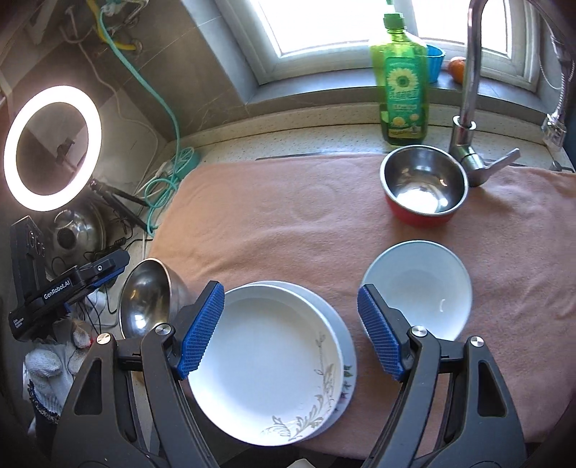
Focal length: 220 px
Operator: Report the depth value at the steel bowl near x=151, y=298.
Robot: 291 millimeters.
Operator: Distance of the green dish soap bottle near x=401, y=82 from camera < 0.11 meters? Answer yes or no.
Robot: no
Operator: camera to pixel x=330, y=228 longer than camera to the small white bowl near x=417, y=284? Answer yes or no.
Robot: yes
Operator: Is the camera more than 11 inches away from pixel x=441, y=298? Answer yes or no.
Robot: no
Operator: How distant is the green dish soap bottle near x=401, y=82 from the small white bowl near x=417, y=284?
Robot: Just about 281 millimeters.
